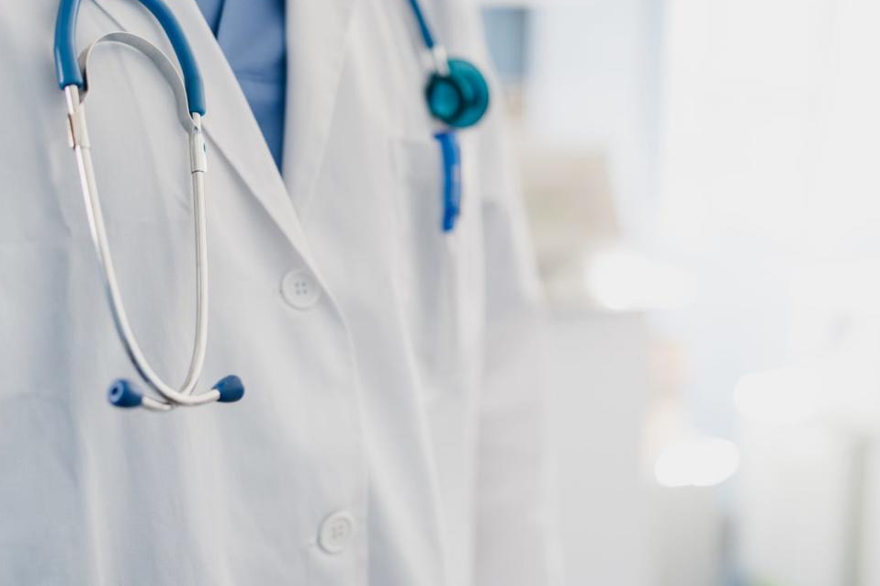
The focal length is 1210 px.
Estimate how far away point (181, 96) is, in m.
0.620
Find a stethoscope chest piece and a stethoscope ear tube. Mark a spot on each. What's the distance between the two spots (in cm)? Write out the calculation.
Stethoscope chest piece: at (457, 95), depth ~ 75.3 cm
Stethoscope ear tube: at (104, 252), depth ~ 56.4 cm
Difference in the image plane ~ 20.7 cm
Depth difference = 75.3 - 56.4 = 18.9 cm
Straight-line distance = sqrt(difference in the image plane**2 + depth difference**2) = sqrt(20.7**2 + 18.9**2) = 28.0 cm
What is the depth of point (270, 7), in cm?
71.9
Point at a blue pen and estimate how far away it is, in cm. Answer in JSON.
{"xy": [450, 178], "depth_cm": 74.9}
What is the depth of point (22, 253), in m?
0.608
